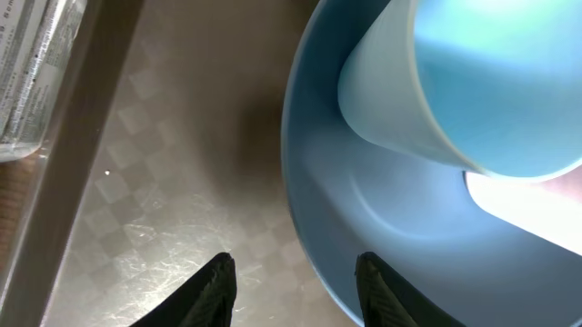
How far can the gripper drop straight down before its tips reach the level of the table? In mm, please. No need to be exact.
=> 65 millimeters
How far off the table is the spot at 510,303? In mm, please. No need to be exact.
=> 37 millimeters
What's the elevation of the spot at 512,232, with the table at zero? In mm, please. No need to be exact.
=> 19 millimeters
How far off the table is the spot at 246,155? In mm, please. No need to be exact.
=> 0 millimeters
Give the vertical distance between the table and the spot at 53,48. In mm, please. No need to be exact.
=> 19 millimeters
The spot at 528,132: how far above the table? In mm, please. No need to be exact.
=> 77 millimeters
